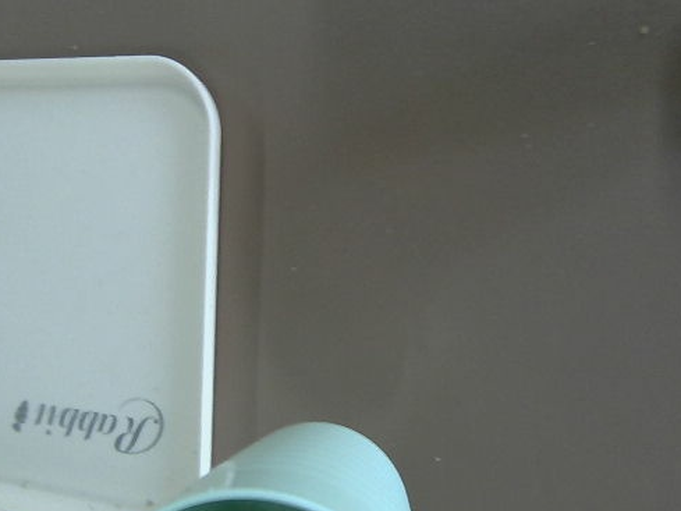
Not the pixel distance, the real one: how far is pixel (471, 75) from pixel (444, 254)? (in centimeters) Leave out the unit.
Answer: 7.3
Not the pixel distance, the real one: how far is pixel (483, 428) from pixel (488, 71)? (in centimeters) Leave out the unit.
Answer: 14.3
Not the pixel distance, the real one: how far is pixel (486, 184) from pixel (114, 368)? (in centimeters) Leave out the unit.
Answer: 19.5
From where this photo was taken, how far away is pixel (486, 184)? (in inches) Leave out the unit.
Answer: 10.1
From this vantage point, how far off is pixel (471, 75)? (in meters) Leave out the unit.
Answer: 0.257
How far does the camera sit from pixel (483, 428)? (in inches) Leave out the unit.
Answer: 10.2
